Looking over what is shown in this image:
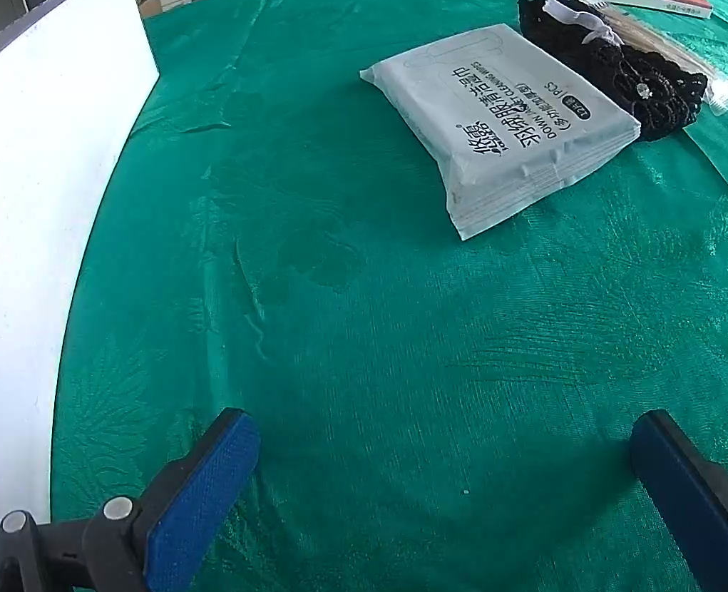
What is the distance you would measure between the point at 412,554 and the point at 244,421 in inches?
2.12

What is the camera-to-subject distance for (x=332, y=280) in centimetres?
14.5

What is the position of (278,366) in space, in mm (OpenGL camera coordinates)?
(-26, -21, -129)

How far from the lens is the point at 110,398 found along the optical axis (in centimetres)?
13.1

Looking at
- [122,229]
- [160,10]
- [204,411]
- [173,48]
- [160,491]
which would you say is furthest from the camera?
[160,10]

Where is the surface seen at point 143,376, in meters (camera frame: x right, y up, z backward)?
(-0.076, -0.027, -0.135)

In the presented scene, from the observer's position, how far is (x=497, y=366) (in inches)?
4.68

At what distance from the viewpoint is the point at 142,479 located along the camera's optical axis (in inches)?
4.49

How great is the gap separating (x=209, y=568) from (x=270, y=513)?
0.97 inches

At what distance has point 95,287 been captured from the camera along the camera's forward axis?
16.2 centimetres

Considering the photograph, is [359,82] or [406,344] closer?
[406,344]

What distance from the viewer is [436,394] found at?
0.384ft

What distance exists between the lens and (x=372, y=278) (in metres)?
0.143

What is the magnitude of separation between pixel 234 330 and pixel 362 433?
0.055 m

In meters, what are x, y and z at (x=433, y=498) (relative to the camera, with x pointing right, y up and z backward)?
(0.016, -0.051, -0.101)

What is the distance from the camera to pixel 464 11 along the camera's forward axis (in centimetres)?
27.9

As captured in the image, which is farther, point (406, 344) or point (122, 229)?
point (122, 229)

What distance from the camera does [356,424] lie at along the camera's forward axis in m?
0.116

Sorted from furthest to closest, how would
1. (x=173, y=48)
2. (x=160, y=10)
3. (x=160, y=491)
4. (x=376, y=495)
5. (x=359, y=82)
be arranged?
(x=160, y=10), (x=173, y=48), (x=359, y=82), (x=376, y=495), (x=160, y=491)

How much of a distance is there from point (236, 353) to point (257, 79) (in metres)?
0.187

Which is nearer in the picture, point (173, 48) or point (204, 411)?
point (204, 411)

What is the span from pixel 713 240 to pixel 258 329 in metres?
0.171
